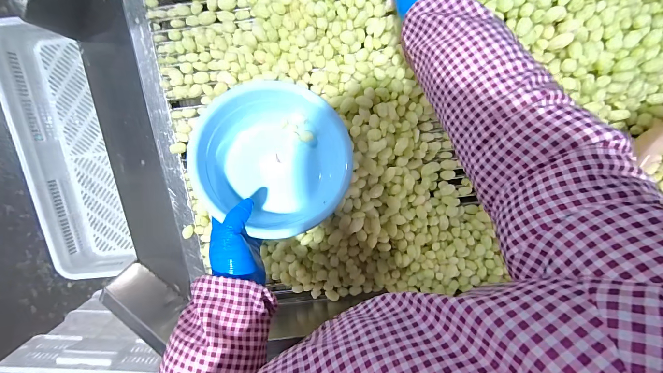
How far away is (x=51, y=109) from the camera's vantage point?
728 mm

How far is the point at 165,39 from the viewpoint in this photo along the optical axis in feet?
1.628

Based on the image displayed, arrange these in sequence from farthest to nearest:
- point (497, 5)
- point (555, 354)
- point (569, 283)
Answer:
1. point (497, 5)
2. point (569, 283)
3. point (555, 354)

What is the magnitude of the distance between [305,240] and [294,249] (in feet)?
0.109

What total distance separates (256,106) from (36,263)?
136.2cm

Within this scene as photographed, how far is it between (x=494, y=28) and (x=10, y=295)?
71.72 inches

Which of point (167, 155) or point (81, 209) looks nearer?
point (167, 155)

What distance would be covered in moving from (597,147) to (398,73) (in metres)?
0.300

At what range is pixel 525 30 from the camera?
430 millimetres

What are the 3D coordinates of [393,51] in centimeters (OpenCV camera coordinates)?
(10.0, -21.6, 48.1)

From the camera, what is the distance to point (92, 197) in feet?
2.598

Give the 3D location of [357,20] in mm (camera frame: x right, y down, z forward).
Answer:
(41, -259, 466)

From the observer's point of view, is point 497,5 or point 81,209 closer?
point 497,5

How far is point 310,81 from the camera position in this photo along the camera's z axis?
0.500 metres

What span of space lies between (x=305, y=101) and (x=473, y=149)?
0.240m

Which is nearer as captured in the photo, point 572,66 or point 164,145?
point 572,66

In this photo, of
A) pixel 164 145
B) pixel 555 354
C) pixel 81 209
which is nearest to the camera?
pixel 555 354

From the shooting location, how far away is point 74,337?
693 millimetres

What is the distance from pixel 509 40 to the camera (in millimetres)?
309

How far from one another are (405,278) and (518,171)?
0.352 meters

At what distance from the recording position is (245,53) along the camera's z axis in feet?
1.582

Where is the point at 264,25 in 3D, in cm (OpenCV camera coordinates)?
(-10.4, -24.9, 46.2)

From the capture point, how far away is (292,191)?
479mm
